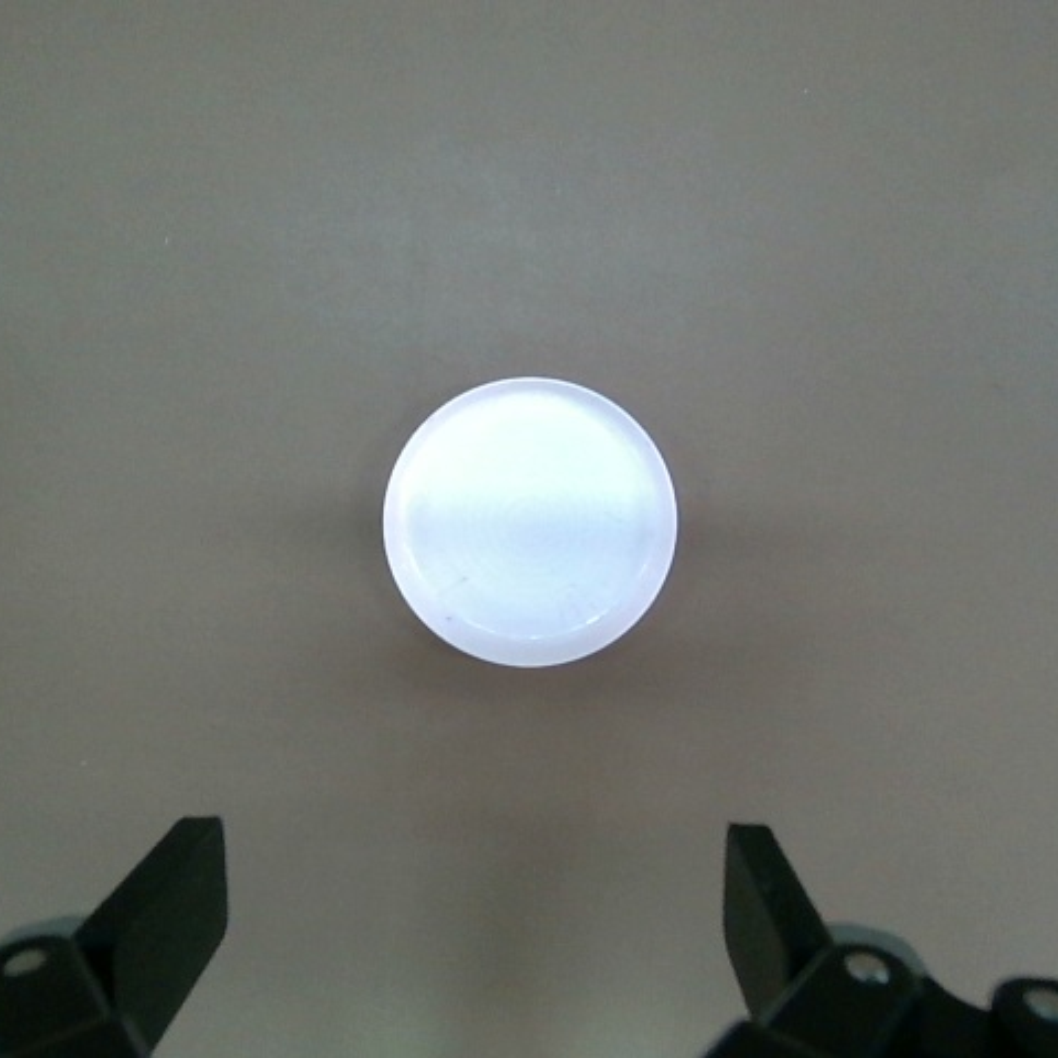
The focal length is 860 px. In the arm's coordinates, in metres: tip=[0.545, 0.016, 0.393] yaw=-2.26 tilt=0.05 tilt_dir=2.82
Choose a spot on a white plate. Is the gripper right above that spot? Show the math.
White plate: at (530, 497)
Going straight down, the gripper lands at: (506, 530)
Error right in the picture: about 0.015 m
Error up in the picture: about 0.021 m
Picture right, in the arm's axes = (cos(yaw), sin(yaw)) = (cos(-2.26), sin(-2.26)) = (-0.636, -0.772)
Picture up, in the arm's axes = (-sin(yaw), cos(yaw)) = (0.772, -0.636)
Move = error right * picture right + error up * picture up = 0.015 * (-0.636, -0.772) + 0.021 * (0.772, -0.636) = (0.007, -0.025) m
Goal = tip + move = (0.545, 0.016) + (0.007, -0.025) = (0.552, -0.009) m
Distance to move = sqrt(0.007^2 + (-0.025)^2) = 0.026 m
Lined up (within 0.02 m)? 0.026 >= 0.02, so no
